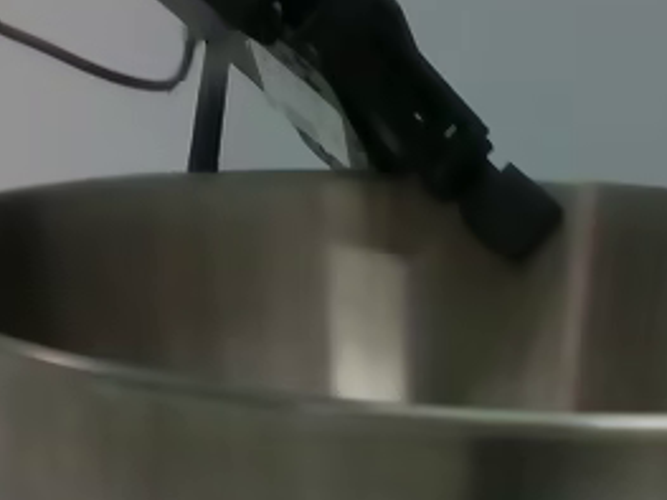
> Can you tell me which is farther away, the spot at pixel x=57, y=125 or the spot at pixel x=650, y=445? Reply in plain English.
Of the spot at pixel x=57, y=125 and the spot at pixel x=650, y=445, the one sitting further away is the spot at pixel x=57, y=125.
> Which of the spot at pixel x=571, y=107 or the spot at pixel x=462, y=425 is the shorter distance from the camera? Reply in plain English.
Between the spot at pixel x=462, y=425 and the spot at pixel x=571, y=107, the nearer to the camera turns out to be the spot at pixel x=462, y=425.
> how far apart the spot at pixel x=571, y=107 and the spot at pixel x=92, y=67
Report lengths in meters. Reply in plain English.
The real-world distance between the spot at pixel x=571, y=107 and the spot at pixel x=92, y=67 is approximately 0.303 m.
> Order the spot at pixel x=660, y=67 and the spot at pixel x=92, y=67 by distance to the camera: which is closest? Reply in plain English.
Between the spot at pixel x=660, y=67 and the spot at pixel x=92, y=67, the lens is nearest to the spot at pixel x=660, y=67.
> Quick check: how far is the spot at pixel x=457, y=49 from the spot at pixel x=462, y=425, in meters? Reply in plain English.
From the spot at pixel x=457, y=49 to the spot at pixel x=462, y=425 it is 0.655 m.
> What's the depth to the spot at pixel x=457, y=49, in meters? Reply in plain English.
Looking through the camera, the spot at pixel x=457, y=49 is about 0.820 m away.
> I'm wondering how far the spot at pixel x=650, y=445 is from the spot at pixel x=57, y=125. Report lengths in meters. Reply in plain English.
The real-world distance between the spot at pixel x=57, y=125 and the spot at pixel x=650, y=445 is approximately 0.760 m.
